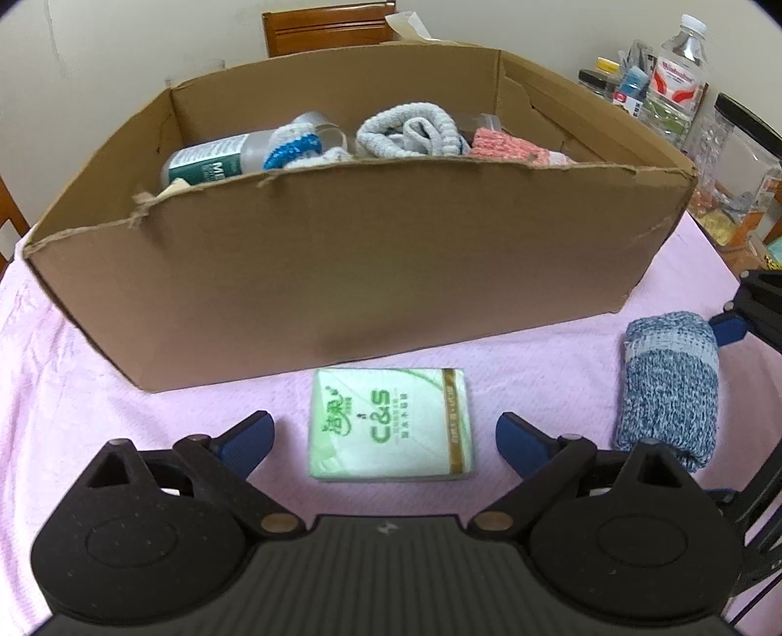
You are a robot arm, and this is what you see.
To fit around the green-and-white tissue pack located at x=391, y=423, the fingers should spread 4.5cm.
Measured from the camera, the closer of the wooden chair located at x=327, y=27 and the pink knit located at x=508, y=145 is the pink knit.
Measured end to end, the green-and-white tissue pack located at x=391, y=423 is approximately 6.3cm.
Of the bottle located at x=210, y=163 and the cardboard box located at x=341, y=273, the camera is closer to the cardboard box.
